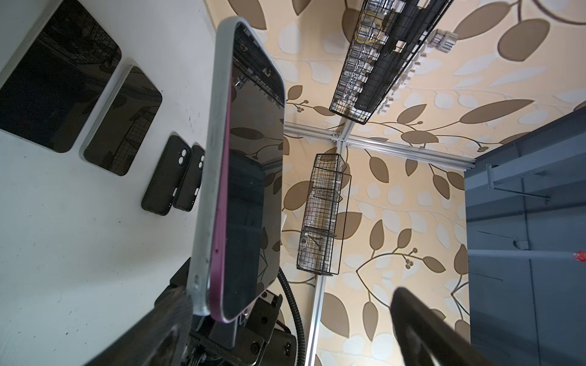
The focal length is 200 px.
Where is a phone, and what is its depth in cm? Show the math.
Location: (235, 256)
Edge pixels: (227, 322), (260, 42)
Span in the image = √((260 − 227)² + (322 − 42)²) = 282 px
Actual span ≈ 14.9 cm
Depth = focal length × actual span ÷ span in the image = 200 × 14.9 ÷ 282 = 10.6 cm
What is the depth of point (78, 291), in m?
0.288
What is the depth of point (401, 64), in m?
0.329
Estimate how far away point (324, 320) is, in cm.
69.7
